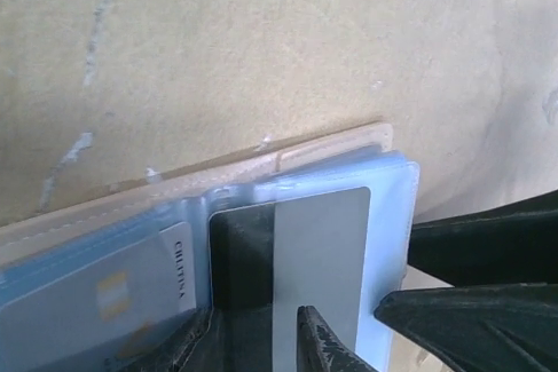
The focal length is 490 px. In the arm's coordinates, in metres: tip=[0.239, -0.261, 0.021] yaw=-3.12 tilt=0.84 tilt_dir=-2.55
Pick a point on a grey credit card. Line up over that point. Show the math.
Grey credit card: at (288, 246)
Going straight down, the gripper lands at: (246, 310)
Offset right in the picture ≈ 0.014 m
Offset up in the picture ≈ 0.019 m
Picture right, in the arm's axes = (cos(yaw), sin(yaw)) = (cos(-3.12), sin(-3.12)) = (-1.000, -0.022)
Picture up, in the arm's axes = (-sin(yaw), cos(yaw)) = (0.022, -1.000)
Move = offset right · picture right + offset up · picture up = 0.014 · (-1.000, -0.022) + 0.019 · (0.022, -1.000) = (-0.014, -0.019) m
New position = tip + move = (0.239, -0.261) + (-0.014, -0.019) = (0.225, -0.280) m
Distance to move = √((-0.014)² + (-0.019)²) = 0.024 m
Lined up before the move (within 0.02 m)? 0.024 ≥ 0.02, so no
